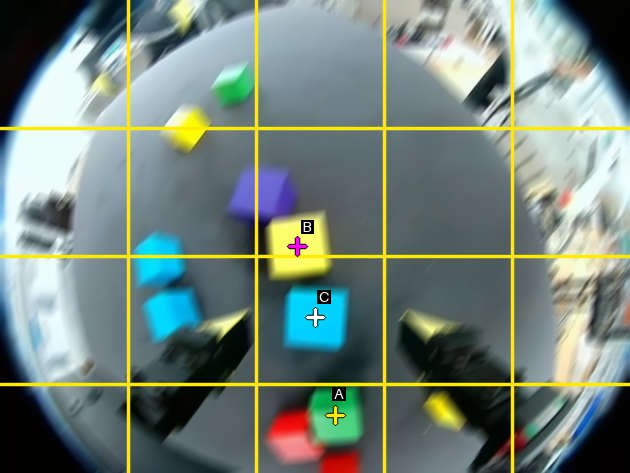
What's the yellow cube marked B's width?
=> 3.1 centimetres
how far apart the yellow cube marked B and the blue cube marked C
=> 3.9 centimetres
